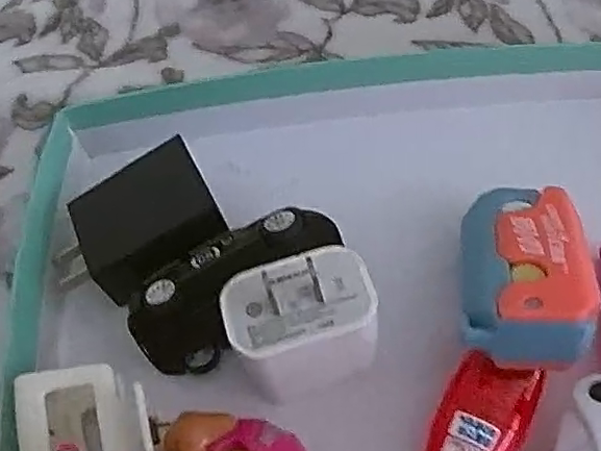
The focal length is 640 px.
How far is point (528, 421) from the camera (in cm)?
18.6
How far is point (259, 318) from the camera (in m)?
0.175
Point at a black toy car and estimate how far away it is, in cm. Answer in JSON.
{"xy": [197, 302], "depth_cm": 19.3}
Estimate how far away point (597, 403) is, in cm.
16.0
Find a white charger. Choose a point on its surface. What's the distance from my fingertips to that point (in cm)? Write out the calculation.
Where the fingertips would meet: at (369, 446), depth ≈ 12.9 cm
White charger: at (301, 328), depth ≈ 17.3 cm
Ahead = object depth − fingertip depth = 17.3 − 12.9 = 4.4 cm
Right of the fingertips ≈ -1.8 cm
Down from the fingertips ≈ -2.1 cm
Total distance = √(ahead² + right² + down²) = √(4.4² + (-1.8)² + (-2.1)²) = 5.2 cm
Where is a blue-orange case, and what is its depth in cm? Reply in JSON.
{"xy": [525, 281], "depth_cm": 17.8}
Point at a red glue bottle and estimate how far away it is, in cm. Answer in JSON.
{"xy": [473, 448], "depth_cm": 17.6}
